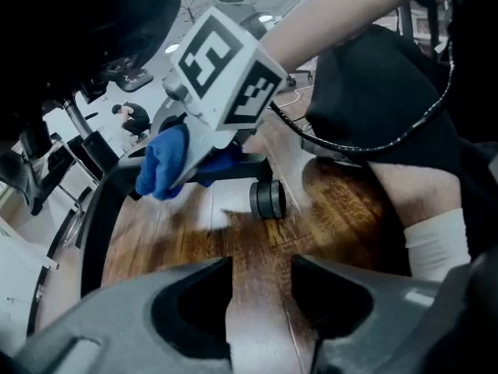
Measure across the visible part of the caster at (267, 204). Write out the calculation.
True span ~ 5.5 cm
Edges: (266, 181), (269, 218)
Apparent span = sqrt((269 - 266)**2 + (218 - 181)**2) = 37 px
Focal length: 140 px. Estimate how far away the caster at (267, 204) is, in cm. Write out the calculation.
Depth = focal length * true span / apparent span = 140 * 5.5 / 37 = 20.8 cm
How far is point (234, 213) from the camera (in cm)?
25.6
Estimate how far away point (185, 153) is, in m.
0.136
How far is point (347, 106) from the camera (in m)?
0.149
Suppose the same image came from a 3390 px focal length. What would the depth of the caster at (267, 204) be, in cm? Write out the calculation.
Depth = focal length * true span / apparent span = 3390 * 5.5 / 37 = 503.9 cm
